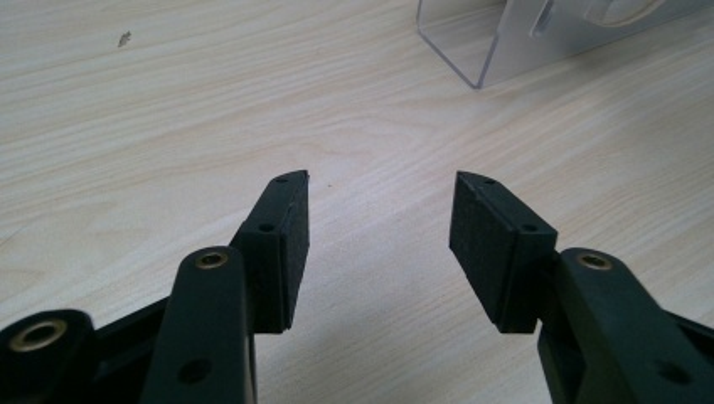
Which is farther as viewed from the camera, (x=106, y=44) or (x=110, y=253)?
(x=106, y=44)

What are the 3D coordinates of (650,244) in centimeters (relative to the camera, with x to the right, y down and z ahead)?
(12.8, 1.8, 15.8)

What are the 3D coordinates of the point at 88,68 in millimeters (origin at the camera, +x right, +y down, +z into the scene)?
(-155, -78, 209)

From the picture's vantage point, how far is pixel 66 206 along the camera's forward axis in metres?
0.160

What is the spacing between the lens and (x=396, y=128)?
190mm

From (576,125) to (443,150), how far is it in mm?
77

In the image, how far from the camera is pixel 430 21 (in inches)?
9.33

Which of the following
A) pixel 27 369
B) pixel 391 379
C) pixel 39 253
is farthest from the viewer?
pixel 39 253

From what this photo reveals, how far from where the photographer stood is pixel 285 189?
0.097 m

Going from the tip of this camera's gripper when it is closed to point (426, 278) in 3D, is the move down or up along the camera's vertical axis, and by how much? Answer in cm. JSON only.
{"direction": "down", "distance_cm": 2.9}

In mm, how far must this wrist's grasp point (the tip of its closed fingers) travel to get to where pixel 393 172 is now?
66

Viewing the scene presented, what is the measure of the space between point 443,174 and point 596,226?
2.80 inches

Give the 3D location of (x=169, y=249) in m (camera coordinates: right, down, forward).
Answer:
(-0.078, 0.020, 0.150)

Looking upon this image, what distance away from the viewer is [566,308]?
0.068 m

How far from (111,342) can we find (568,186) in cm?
18.4

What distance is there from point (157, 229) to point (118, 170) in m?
0.041

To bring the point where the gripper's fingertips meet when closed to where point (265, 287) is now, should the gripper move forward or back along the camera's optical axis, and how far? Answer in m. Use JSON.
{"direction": "back", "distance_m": 0.032}

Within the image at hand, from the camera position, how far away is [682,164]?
183 millimetres

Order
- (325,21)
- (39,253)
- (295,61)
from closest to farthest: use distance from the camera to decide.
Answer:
(39,253), (295,61), (325,21)

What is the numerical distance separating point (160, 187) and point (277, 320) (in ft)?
0.379

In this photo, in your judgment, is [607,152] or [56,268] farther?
[607,152]

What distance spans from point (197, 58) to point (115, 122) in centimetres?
6.1

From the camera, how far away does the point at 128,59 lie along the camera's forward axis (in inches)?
8.44

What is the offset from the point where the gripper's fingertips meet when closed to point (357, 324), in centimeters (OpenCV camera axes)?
(-1.0, 4.3, 2.5)

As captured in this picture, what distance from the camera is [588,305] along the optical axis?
6.1 cm

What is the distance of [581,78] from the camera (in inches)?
8.52

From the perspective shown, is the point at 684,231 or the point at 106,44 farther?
the point at 106,44
